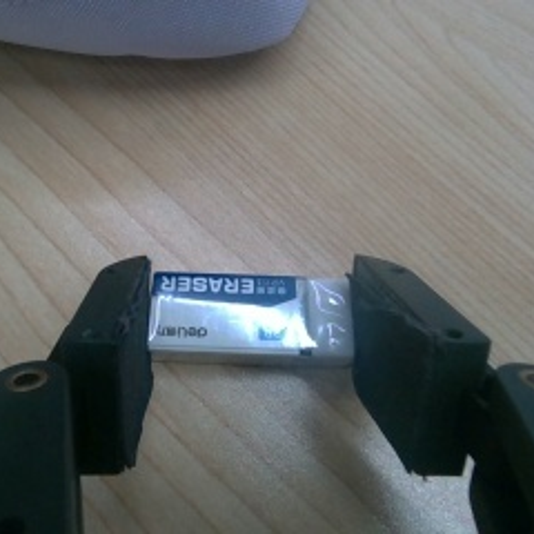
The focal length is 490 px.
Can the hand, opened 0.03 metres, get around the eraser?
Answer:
Yes.
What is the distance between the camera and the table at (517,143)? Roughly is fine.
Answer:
0.13 metres.
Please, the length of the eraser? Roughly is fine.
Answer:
0.04 metres.
